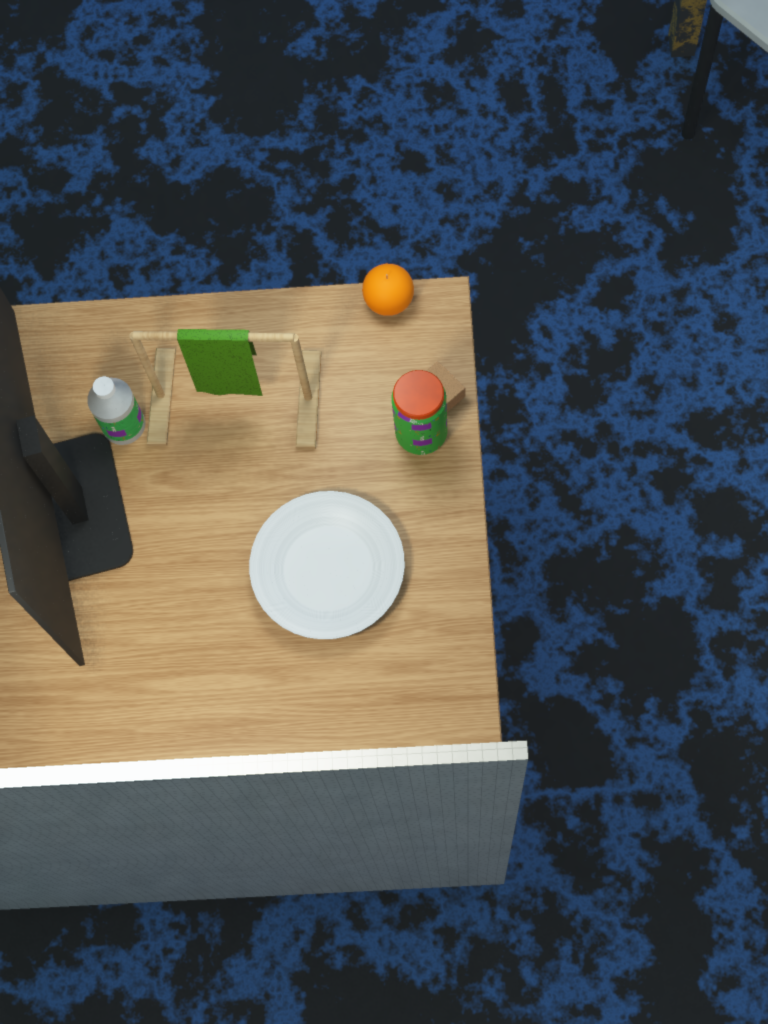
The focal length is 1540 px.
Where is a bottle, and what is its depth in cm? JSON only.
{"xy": [116, 410], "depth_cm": 224.6}
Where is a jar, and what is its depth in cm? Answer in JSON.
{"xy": [419, 412], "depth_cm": 218.0}
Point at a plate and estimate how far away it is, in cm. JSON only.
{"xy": [326, 565], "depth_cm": 225.8}
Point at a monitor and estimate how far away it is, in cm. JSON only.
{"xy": [31, 507], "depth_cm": 201.1}
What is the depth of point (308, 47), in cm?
341.7
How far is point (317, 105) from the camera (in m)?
3.365
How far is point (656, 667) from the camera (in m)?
2.903
